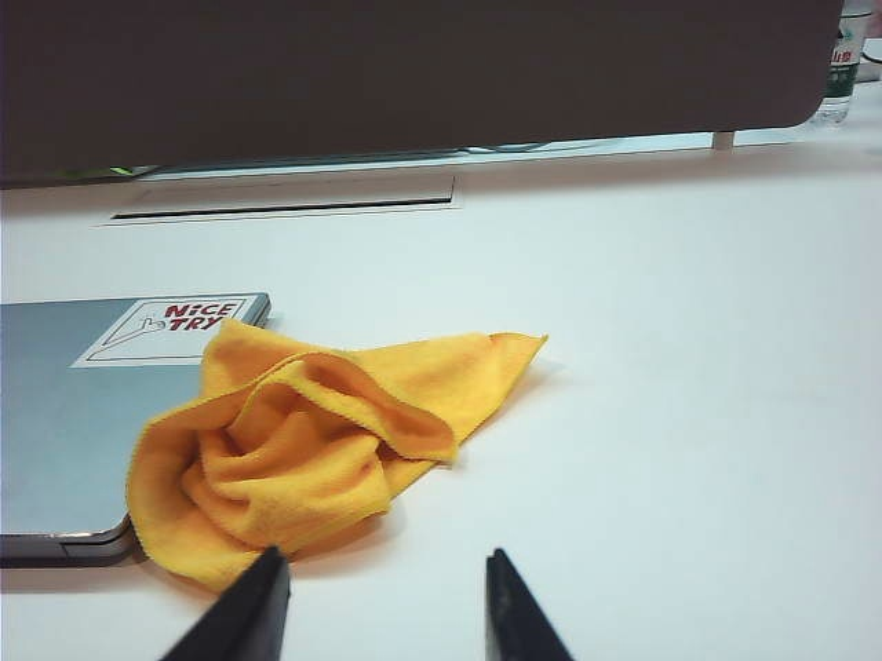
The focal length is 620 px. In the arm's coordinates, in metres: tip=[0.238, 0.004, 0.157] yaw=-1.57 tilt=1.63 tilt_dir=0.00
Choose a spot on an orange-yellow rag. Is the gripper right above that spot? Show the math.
Orange-yellow rag: pixel (310, 434)
Where the gripper would land: below the image
Offset right in the image ≈ -0.070 m
Offset up in the image ≈ 0.176 m
Image right, in the arm's axes = (cos(yaw), sin(yaw)) = (cos(-1.57), sin(-1.57)) = (0.001, -1.000)
Image up, in the arm's axes = (-sin(yaw), cos(yaw)) = (1.000, 0.001)
Move = offset right * image right + offset up * image up = -0.070 * (0.001, -1.000) + 0.176 * (1.000, 0.001) = (0.176, 0.070) m
New position = tip + move = (0.238, 0.004) + (0.176, 0.070) = (0.414, 0.074) m
Length of the move = sqrt(0.176^2 + 0.070^2) = 0.189 m
Lined up (within 0.02 m)? 0.189 >= 0.02, so no
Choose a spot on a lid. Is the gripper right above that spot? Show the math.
Lid: pixel (83, 400)
Where the gripper would land: below the image
Offset right in the image ≈ -0.212 m
Offset up in the image ≈ 0.224 m
Image right, in the arm's axes = (cos(yaw), sin(yaw)) = (cos(-1.57), sin(-1.57)) = (0.001, -1.000)
Image up, in the arm's axes = (-sin(yaw), cos(yaw)) = (1.000, 0.001)
Move = offset right * image right + offset up * image up = -0.212 * (0.001, -1.000) + 0.224 * (1.000, 0.001) = (0.224, 0.212) m
New position = tip + move = (0.238, 0.004) + (0.224, 0.212) = (0.462, 0.216) m
Length of the move = sqrt(0.224^2 + 0.212^2) = 0.308 m
Lined up (within 0.02 m)? 0.308 >= 0.02, so no
